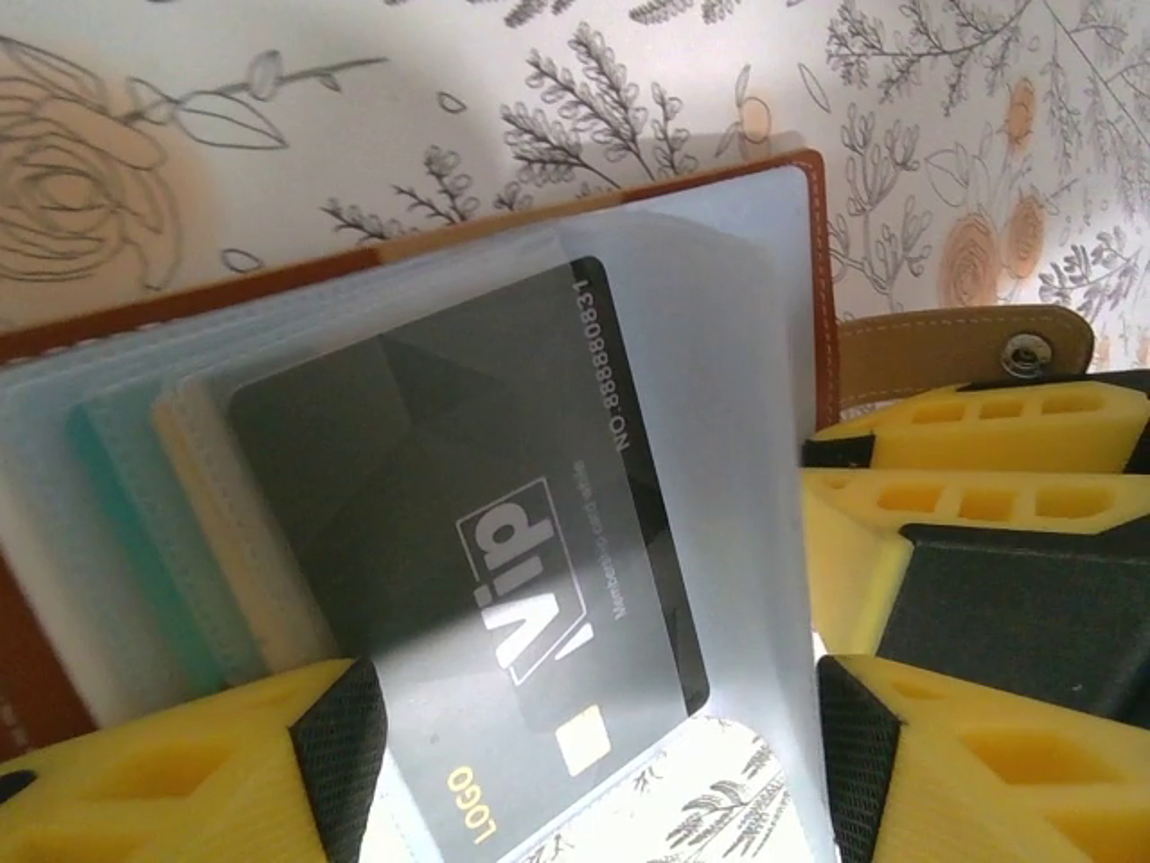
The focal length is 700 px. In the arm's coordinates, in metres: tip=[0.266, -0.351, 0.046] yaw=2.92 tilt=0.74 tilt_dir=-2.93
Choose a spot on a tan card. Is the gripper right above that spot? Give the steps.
Tan card: pixel (200, 486)
Going straight down, the gripper lands at: (524, 646)
Gap right in the picture: about -0.041 m
Gap up in the picture: about 0.032 m
Picture right, in the arm's axes = (cos(yaw), sin(yaw)) = (cos(2.92), sin(2.92)) = (-0.976, 0.220)
Picture up, in the arm's axes = (-sin(yaw), cos(yaw)) = (-0.220, -0.976)
Move = gap right * picture right + gap up * picture up = -0.041 * (-0.976, 0.220) + 0.032 * (-0.220, -0.976) = (0.033, -0.040) m
Goal = tip + move = (0.266, -0.351) + (0.033, -0.040) = (0.299, -0.391) m
Distance to move = sqrt(0.033^2 + (-0.040)^2) = 0.052 m
Lined up (within 0.02 m)? 0.052 >= 0.02, so no
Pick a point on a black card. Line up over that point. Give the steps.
Black card: pixel (450, 486)
Going straight down, the gripper lands at: (524, 646)
Gap right in the picture: about -0.011 m
Gap up in the picture: about 0.027 m
Picture right, in the arm's axes = (cos(yaw), sin(yaw)) = (cos(2.92), sin(2.92)) = (-0.976, 0.220)
Picture up, in the arm's axes = (-sin(yaw), cos(yaw)) = (-0.220, -0.976)
Move = gap right * picture right + gap up * picture up = -0.011 * (-0.976, 0.220) + 0.027 * (-0.220, -0.976) = (0.005, -0.029) m
Goal = tip + move = (0.266, -0.351) + (0.005, -0.029) = (0.271, -0.380) m
Distance to move = sqrt(0.005^2 + (-0.029)^2) = 0.029 m
Lined up to begin with (within 0.02 m)? 0.029 >= 0.02, so no
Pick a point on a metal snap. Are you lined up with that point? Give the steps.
Metal snap: pixel (1028, 355)
Going straight down, the gripper lands at: (524, 646)
Gap right in the picture: about 0.120 m
Gap up in the picture: about 0.039 m
Picture right, in the arm's axes = (cos(yaw), sin(yaw)) = (cos(2.92), sin(2.92)) = (-0.976, 0.220)
Picture up, in the arm's axes = (-sin(yaw), cos(yaw)) = (-0.220, -0.976)
Move = gap right * picture right + gap up * picture up = 0.120 * (-0.976, 0.220) + 0.039 * (-0.220, -0.976) = (-0.126, -0.012) m
Goal = tip + move = (0.266, -0.351) + (-0.126, -0.012) = (0.140, -0.363) m
Distance to move = sqrt((-0.126)^2 + (-0.012)^2) = 0.127 m
Lined up (within 0.02 m)? 0.127 >= 0.02, so no
